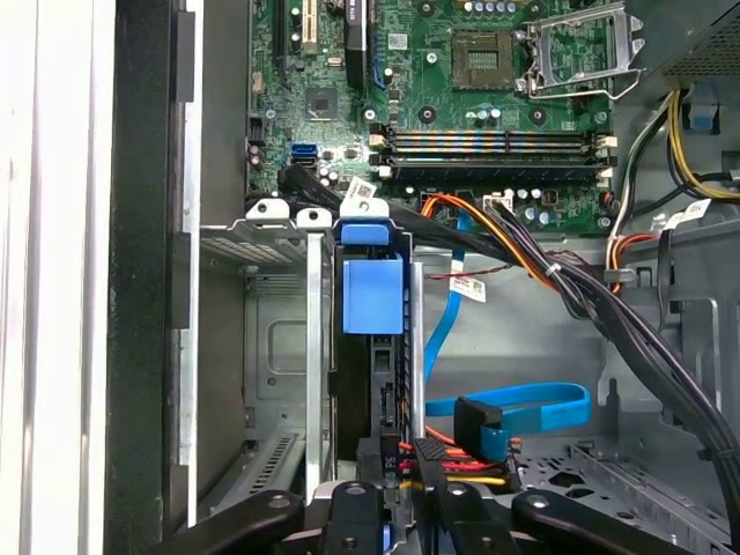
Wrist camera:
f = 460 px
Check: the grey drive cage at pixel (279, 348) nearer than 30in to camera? yes
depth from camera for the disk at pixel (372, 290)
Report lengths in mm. 163mm.
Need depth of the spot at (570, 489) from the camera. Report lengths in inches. Estimated at 10.0in.
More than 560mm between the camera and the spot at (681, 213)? no
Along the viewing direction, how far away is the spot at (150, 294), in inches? It's roughly 5.7in from the lens.
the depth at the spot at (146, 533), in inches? It's roughly 5.6in from the lens.
